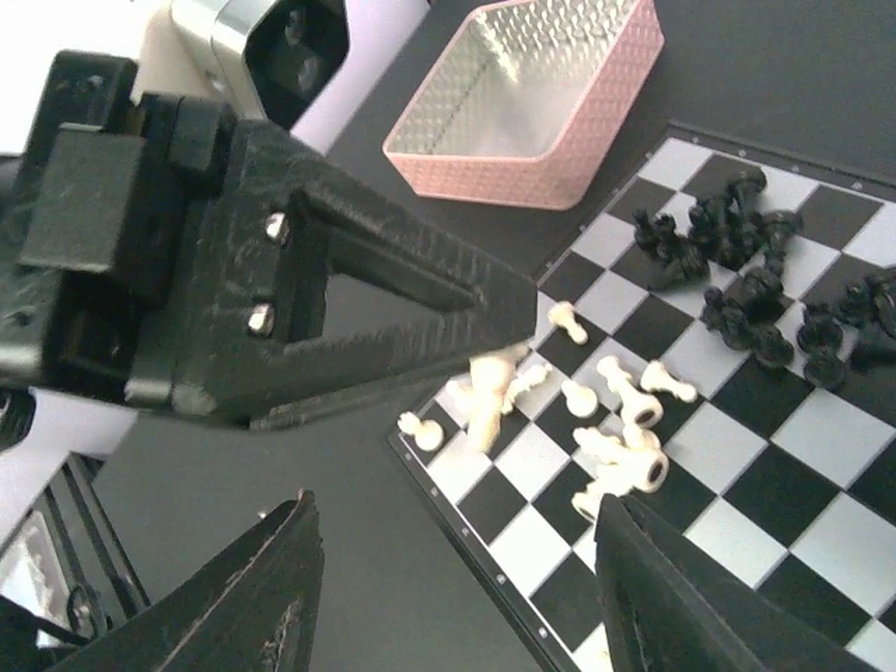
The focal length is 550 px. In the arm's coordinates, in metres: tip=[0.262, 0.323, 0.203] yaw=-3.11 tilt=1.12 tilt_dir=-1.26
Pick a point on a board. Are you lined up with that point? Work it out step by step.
Board: at (779, 486)
Where the gripper would land, going straight down: (672, 630)
Offset right in the picture ≈ 0.054 m
Offset up in the picture ≈ 0.050 m
Picture right, in the arm's axes = (cos(yaw), sin(yaw)) = (cos(-3.11), sin(-3.11)) = (-1.000, -0.032)
Picture up, in the arm's axes = (-sin(yaw), cos(yaw)) = (0.032, -1.000)
Move = offset right × picture right + offset up × picture up = 0.054 × (-1.000, -0.032) + 0.050 × (0.032, -1.000) = (-0.052, -0.052) m
Target = tip + move = (0.262, 0.323) + (-0.052, -0.052) = (0.210, 0.271) m
Length of the move = √((-0.052)² + (-0.052)²) = 0.074 m
Lined up (within 0.02 m)? 0.074 ≥ 0.02, so no
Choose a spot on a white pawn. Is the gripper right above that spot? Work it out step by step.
White pawn: at (427, 433)
Where the gripper would land, going straight down: (672, 630)
Offset right in the picture ≈ -0.116 m
Offset up in the picture ≈ 0.111 m
Picture right, in the arm's axes = (cos(yaw), sin(yaw)) = (cos(-3.11), sin(-3.11)) = (-1.000, -0.032)
Picture up, in the arm's axes = (-sin(yaw), cos(yaw)) = (0.032, -1.000)
Move = offset right × picture right + offset up × picture up = -0.116 × (-1.000, -0.032) + 0.111 × (0.032, -1.000) = (0.120, -0.107) m
Target = tip + move = (0.262, 0.323) + (0.120, -0.107) = (0.382, 0.216) m
Length of the move = √(0.120² + (-0.107)²) = 0.161 m
Lined up (within 0.02 m)? 0.161 ≥ 0.02, so no
